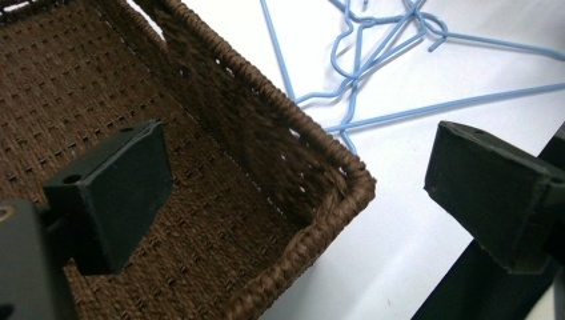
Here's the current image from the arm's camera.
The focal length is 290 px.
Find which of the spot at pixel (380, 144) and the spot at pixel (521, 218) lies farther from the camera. Of the spot at pixel (380, 144) and the spot at pixel (521, 218), the more distant from the viewpoint is the spot at pixel (380, 144).
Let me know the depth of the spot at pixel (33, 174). The distance from the camera to the spot at pixel (33, 174) is 214 mm.
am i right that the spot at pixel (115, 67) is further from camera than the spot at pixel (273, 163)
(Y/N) Y
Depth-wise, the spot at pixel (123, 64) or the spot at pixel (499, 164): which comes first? In the depth comparison of the spot at pixel (123, 64) and the spot at pixel (499, 164), the closer one is the spot at pixel (499, 164).
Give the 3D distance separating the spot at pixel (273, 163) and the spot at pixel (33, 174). The vector from the spot at pixel (273, 163) to the spot at pixel (33, 174) has a length of 192 mm.
